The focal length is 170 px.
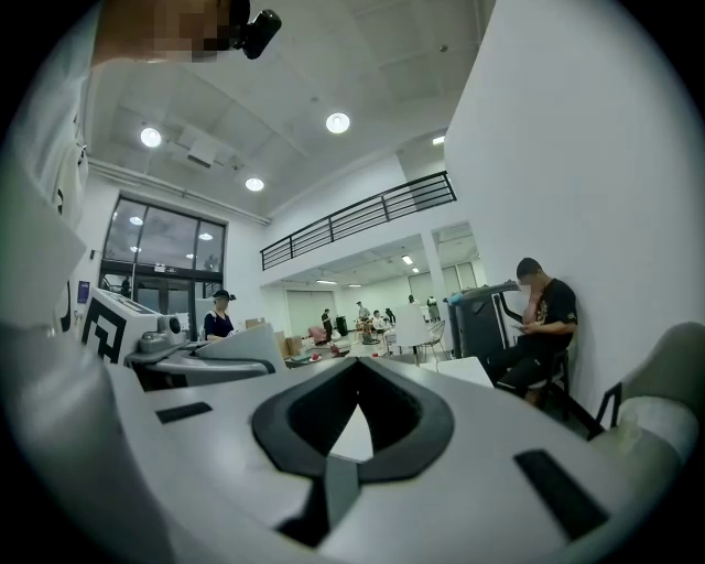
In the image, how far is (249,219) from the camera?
536.0 centimetres

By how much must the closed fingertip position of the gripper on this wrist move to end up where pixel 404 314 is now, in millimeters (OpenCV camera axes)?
(232, 96, 610)

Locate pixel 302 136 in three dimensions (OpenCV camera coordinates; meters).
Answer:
(-1.433, -4.011, 3.620)

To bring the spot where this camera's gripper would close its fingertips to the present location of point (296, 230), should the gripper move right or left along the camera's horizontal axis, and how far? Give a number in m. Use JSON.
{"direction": "left", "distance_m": 1.803}

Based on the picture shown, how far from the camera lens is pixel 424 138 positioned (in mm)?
3333

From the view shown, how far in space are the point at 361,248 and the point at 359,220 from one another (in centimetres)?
77.4

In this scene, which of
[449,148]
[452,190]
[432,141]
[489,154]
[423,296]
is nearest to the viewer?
[489,154]

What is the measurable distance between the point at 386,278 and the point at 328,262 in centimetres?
297.9

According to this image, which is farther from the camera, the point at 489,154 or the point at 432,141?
the point at 432,141

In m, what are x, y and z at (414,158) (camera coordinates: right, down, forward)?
(1.993, -4.069, 4.582)

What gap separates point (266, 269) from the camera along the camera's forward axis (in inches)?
218.61

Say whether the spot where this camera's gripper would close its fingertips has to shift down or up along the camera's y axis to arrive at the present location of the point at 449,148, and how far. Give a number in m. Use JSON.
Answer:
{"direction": "up", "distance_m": 2.361}

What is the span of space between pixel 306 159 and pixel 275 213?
217.4 cm

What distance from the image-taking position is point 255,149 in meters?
3.63

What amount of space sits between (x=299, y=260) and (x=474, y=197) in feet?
14.38

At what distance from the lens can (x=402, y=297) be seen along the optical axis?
252.28 inches

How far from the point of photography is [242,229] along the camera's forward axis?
5.12 metres

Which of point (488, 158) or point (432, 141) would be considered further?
point (432, 141)

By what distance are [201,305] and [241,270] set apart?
170.4cm

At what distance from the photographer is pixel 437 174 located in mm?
3137

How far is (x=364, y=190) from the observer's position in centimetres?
405.1

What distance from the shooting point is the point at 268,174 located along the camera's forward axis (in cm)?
459.2

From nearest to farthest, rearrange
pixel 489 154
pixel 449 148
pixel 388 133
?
pixel 489 154, pixel 449 148, pixel 388 133

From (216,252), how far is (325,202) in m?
3.96

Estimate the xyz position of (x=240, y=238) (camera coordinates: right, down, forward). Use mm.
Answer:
(-3932, -1480, 5018)

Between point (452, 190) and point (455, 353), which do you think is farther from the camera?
point (452, 190)

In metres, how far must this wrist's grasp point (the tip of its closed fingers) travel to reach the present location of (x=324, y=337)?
7.57
